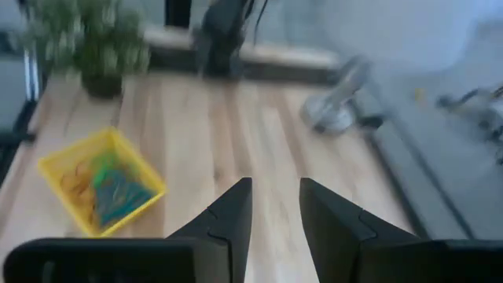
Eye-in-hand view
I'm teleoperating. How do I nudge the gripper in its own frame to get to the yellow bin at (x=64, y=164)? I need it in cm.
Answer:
29.9 to the left / 11.0 down / 25.3 forward
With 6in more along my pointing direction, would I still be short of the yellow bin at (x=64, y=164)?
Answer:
yes
